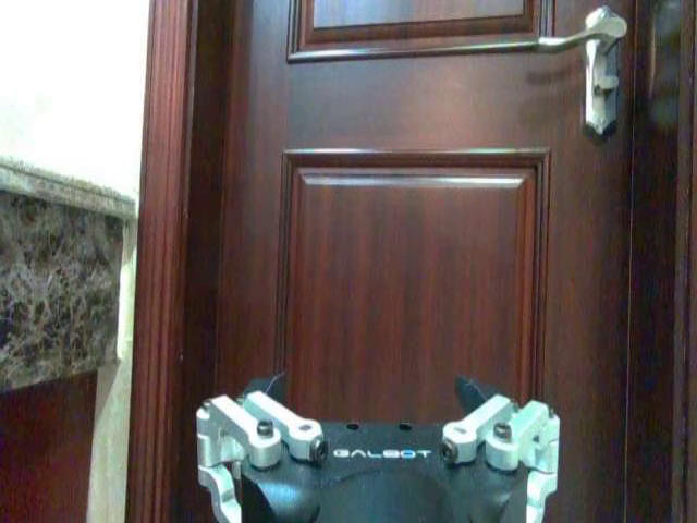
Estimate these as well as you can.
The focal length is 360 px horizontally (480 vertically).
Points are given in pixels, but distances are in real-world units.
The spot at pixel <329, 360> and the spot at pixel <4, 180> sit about 45.1 centimetres from each other.
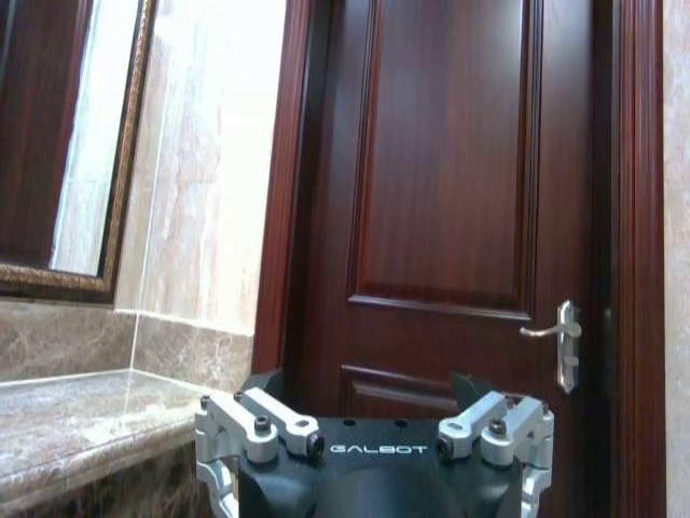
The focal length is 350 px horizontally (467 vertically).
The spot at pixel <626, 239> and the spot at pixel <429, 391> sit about 46.6 centimetres from each other.
